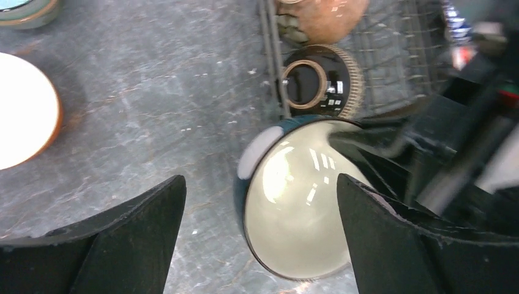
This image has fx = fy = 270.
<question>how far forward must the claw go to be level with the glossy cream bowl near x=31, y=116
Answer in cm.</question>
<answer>The approach depth from the fingertips to the glossy cream bowl near x=31, y=116 is about 11.1 cm.</answer>
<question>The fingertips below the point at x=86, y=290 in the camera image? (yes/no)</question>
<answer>No.</answer>
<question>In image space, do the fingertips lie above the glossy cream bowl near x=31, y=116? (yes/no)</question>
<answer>No.</answer>
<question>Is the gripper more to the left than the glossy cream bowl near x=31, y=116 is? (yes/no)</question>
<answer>No</answer>
